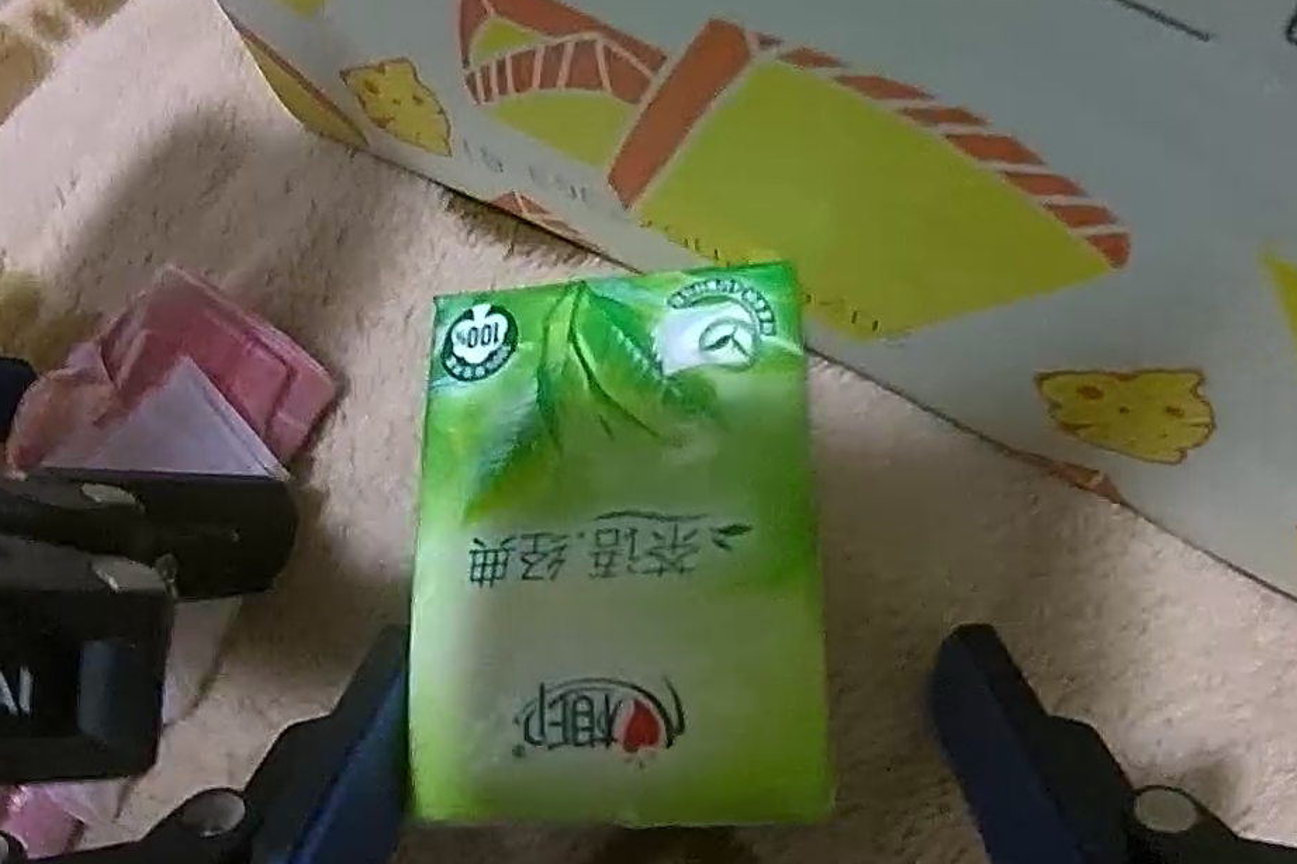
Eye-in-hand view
Q1. Width of the green tissue packet please.
A1. 5.0 centimeters

Q2. Tell me the distance from the viewpoint to the green tissue packet.
A2. 10.1 centimeters

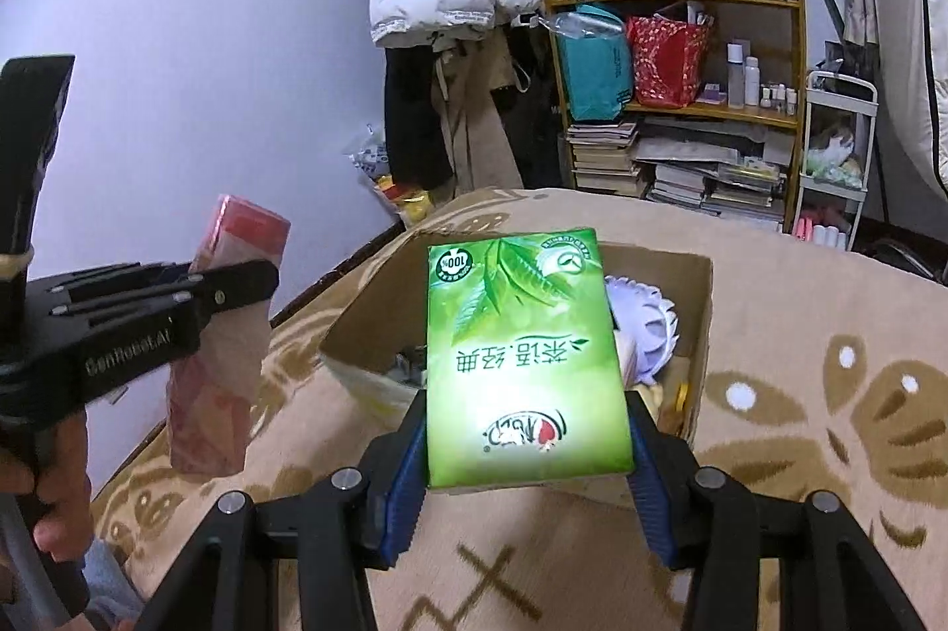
Q3. Width of the green tissue pack please.
A3. 4.9 centimeters

Q4. Tell me the distance from the viewpoint to the pink crinkled plastic bag.
A4. 13.7 centimeters

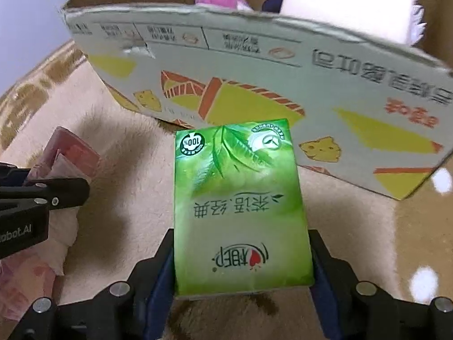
Q5. Tell me the distance from the viewpoint to the cardboard box @ (377, 113).
A5. 10.3 centimeters

